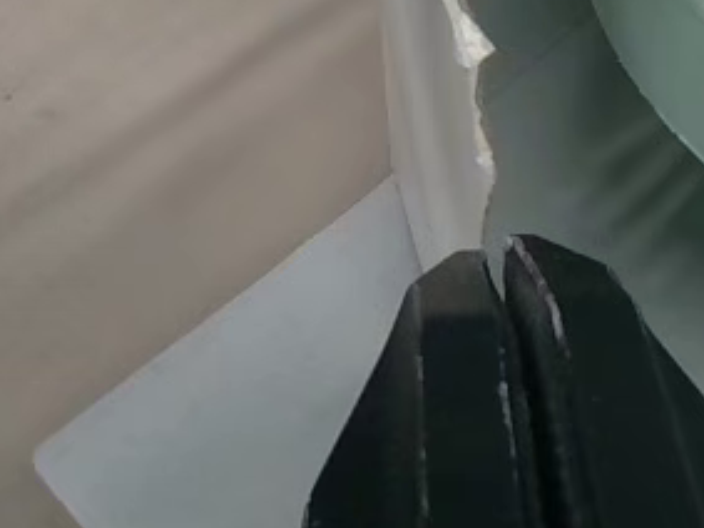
### is pixel 533,417 nearer to camera compared to pixel 8,501
(1) Yes
(2) No
1

### Guess how far pixel 13,123 is from the lens.
(1) 3.7 centimeters
(2) 6.7 centimeters
(3) 12.1 centimeters
(4) 21.8 centimeters
4

### What's the camera's distance to pixel 100,98?
(1) 44.1 centimeters
(2) 22.0 centimeters
2

### How far back from the lens is pixel 8,344?
(1) 12.5 centimeters
(2) 8.3 centimeters
(3) 18.6 centimeters
3

